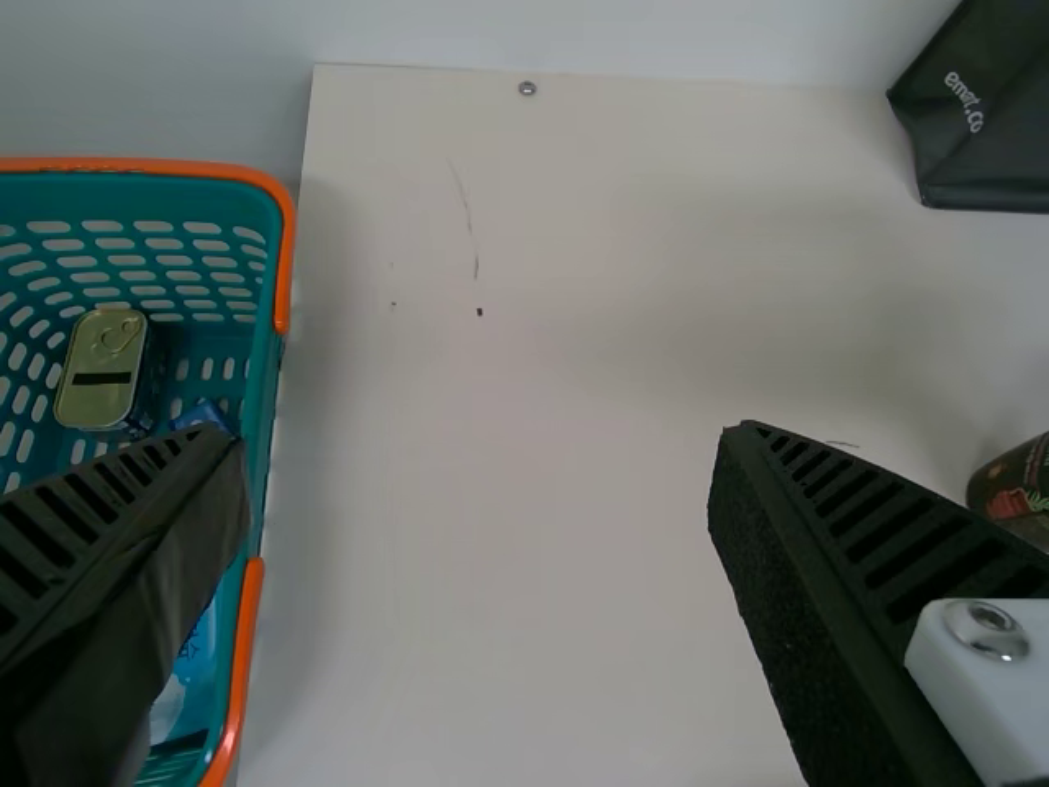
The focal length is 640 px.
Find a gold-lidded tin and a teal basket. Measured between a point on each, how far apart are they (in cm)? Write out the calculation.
Gold-lidded tin: pixel (110, 376), depth ≈ 48.5 cm
Teal basket: pixel (176, 241), depth ≈ 45.3 cm
Difference in the image plane ≈ 11.7 cm
Depth difference = 48.5 - 45.3 = 3.2 cm
Straight-line distance = √(difference in the image plane² + depth difference²) = √(11.7² + 3.2²) = 12.1 cm
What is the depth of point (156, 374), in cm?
52.0
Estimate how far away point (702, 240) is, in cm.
46.9
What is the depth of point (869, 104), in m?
0.538
